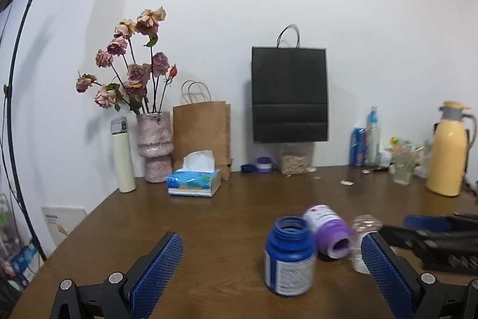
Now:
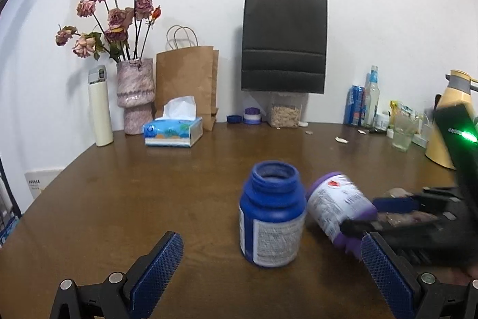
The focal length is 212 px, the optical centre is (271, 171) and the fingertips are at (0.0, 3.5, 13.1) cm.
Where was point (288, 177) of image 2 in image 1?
[302, 227]
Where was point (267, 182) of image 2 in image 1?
[286, 233]
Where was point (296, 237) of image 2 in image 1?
[310, 272]
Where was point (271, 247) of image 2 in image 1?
[290, 280]
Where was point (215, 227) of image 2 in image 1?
[242, 267]
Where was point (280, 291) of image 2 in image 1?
[298, 314]
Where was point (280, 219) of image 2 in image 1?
[297, 259]
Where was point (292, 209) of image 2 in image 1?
[306, 251]
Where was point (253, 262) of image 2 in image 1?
[276, 292]
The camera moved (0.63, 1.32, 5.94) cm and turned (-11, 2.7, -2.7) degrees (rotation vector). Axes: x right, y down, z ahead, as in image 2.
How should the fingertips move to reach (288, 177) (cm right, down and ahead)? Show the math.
Same point in image 1: (302, 227)
Lens distortion: small
With the camera's turn undone = (302, 227) rotated by (11, -2.7, 2.7) degrees = (289, 186)
Parallax in y = 186 - 177 = 9 px, too small to triangulate
Depth by eye ≈ 18.3 cm
Right of the camera = (x - centre x) · depth / focal length = (288 - 271) · 18.3 / 212 = 1.5 cm
Down from the camera = (y - centre y) · depth / focal length = (177 - 171) · 18.3 / 212 = 0.5 cm
From the fingertips = (right, down, depth) - fingertips = (1.5, 0.5, 18.3) - (0.0, 3.5, 13.1) = (1.5, -3.0, 5.2) cm
Between the fingers? no
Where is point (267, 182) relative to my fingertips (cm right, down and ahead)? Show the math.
Same point in image 1: (286, 233)
Lens distortion: small
With the camera's turn undone = (286, 233) rotated by (11, -2.7, 2.7) degrees = (274, 191)
Parallax in y = 191 - 182 = 9 px, too small to triangulate
Depth by eye ≈ 16.4 cm
Right of the camera = (x - centre x) · depth / focal length = (267 - 271) · 16.4 / 212 = -0.3 cm
Down from the camera = (y - centre y) · depth / focal length = (182 - 171) · 16.4 / 212 = 0.9 cm
From the fingertips = (right, down, depth) - fingertips = (-0.3, 0.9, 16.4) - (0.0, 3.5, 13.1) = (-0.3, -2.6, 3.3) cm
Between the fingers? no
